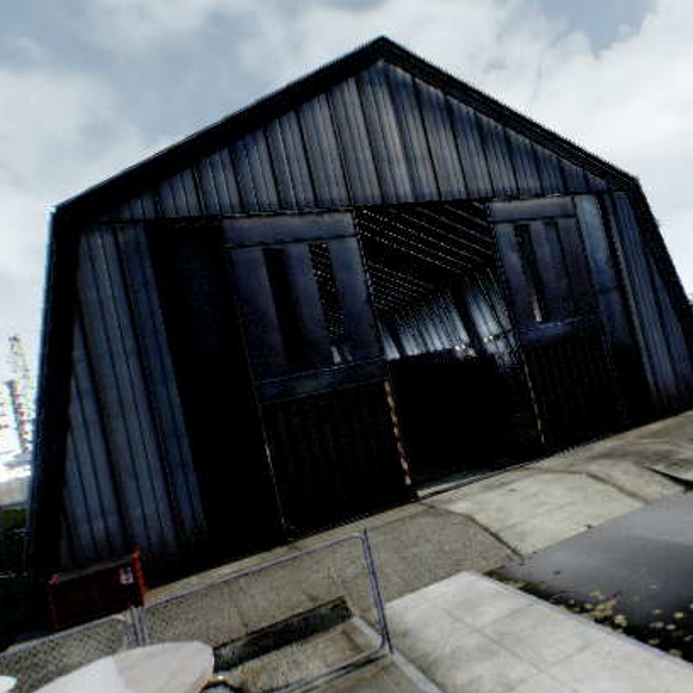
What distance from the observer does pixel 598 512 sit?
46.1ft

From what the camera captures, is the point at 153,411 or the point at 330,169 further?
the point at 330,169

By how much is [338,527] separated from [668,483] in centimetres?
1018

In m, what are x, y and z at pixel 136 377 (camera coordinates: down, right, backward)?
(0.92, -6.02, -16.74)

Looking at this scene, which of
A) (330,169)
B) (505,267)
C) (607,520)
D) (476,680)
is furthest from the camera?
(505,267)

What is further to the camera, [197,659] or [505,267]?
[505,267]

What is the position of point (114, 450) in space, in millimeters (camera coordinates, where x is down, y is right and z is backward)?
(2970, -6466, -16261)

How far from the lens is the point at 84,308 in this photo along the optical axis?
16.6 m

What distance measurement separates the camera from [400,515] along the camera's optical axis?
1699cm

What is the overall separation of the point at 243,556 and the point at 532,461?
10973 millimetres

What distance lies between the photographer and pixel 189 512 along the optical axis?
16.6m

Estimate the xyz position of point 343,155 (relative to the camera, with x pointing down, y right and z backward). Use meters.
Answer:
(-6.88, 0.01, -19.92)

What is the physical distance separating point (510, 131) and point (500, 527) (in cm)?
1649

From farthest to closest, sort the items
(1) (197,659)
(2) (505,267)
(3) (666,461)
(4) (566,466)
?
(2) (505,267), (4) (566,466), (3) (666,461), (1) (197,659)

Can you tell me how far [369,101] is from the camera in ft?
67.5

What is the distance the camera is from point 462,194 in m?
21.3

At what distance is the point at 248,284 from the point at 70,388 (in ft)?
19.1

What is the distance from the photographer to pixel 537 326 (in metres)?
21.2

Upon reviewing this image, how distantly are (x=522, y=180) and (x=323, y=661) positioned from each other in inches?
766

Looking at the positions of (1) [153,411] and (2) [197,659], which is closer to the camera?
(2) [197,659]

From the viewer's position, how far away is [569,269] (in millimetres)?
22145

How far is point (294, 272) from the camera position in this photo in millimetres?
18500

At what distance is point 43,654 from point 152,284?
9835 mm
